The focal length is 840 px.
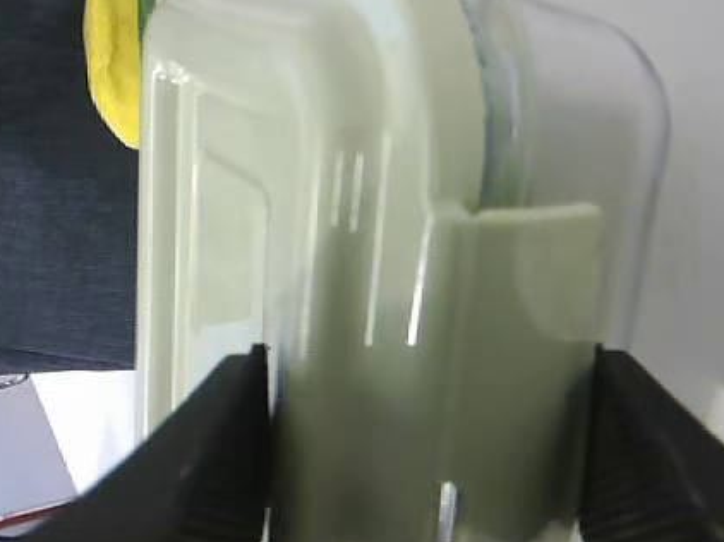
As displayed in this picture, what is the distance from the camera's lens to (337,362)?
10.0 centimetres

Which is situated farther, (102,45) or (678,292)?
(102,45)

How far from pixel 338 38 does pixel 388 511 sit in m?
0.056

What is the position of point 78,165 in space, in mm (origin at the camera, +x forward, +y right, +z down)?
(341, -111, -42)

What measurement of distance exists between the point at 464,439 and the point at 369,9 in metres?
0.051

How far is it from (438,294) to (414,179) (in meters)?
0.013

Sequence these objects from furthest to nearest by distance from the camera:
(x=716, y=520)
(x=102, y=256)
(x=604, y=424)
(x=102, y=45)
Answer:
(x=102, y=256) → (x=102, y=45) → (x=604, y=424) → (x=716, y=520)

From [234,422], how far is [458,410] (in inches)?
1.00

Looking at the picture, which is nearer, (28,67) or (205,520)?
(205,520)

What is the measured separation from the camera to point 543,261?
0.313 ft

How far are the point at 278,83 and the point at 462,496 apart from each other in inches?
2.13

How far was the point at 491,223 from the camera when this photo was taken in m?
0.091

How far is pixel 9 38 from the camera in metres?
0.318

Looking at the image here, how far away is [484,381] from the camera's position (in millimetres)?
97

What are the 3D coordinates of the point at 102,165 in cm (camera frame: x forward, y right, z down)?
(34.7, -10.3, -4.3)

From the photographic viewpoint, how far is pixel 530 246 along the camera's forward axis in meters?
0.094

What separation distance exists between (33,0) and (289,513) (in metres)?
0.271

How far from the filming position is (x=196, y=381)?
14.7 centimetres

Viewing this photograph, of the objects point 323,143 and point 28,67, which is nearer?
point 323,143

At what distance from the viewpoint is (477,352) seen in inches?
3.73

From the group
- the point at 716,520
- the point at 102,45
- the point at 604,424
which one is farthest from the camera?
the point at 102,45

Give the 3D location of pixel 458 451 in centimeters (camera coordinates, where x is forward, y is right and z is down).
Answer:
(9.8, 1.1, 2.1)

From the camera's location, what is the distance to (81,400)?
0.536 meters
